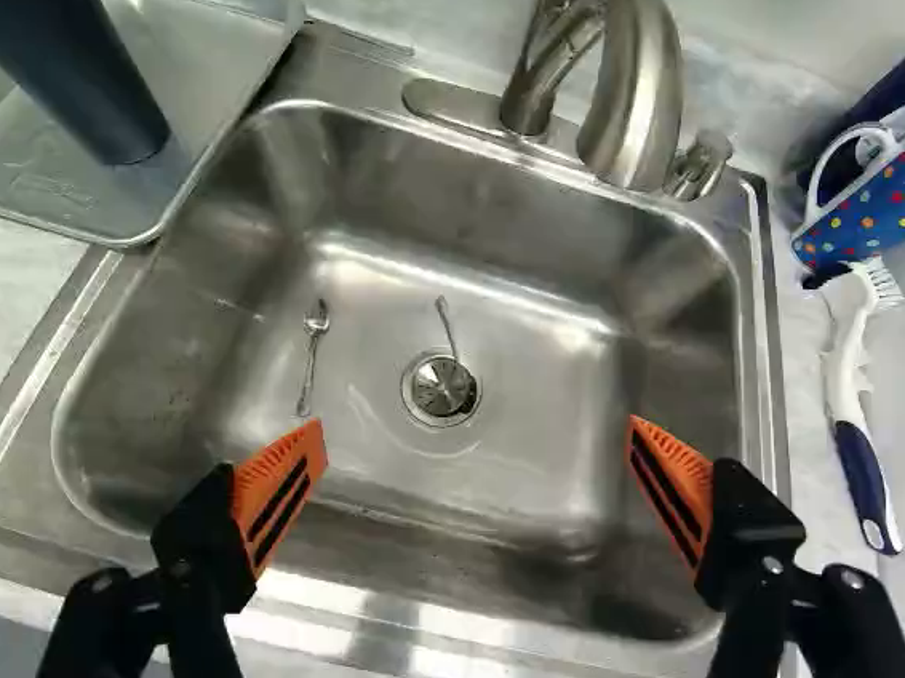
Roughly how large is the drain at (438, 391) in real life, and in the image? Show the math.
True size ≈ 11.0 cm
Edge pixels: (410, 363), (465, 418)
Size in the image = √((465 − 410)² + (418 − 363)²) = 78 px
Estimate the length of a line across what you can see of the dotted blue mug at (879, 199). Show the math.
True size ≈ 12.0 cm
Edge pixels: (878, 125), (881, 251)
Size in the image = √((881 − 878)² + (251 − 125)²) = 126 px
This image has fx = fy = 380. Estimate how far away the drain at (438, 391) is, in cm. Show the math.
Distance from the camera = focal length × true size ÷ size in the image = 380 × 11.0 ÷ 78 = 53.6 cm
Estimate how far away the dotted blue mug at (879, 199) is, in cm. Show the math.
Distance from the camera = focal length × true size ÷ size in the image = 380 × 12.0 ÷ 126 = 36.2 cm
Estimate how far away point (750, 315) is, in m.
0.403
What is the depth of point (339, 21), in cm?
43.1
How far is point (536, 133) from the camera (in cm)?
40.7
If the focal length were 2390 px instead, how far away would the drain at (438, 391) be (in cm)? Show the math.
Distance from the camera = focal length × true size ÷ size in the image = 2390 × 11.0 ÷ 78 = 337.1 cm
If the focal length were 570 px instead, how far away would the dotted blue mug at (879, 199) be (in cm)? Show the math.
Distance from the camera = focal length × true size ÷ size in the image = 570 × 12.0 ÷ 126 = 54.3 cm
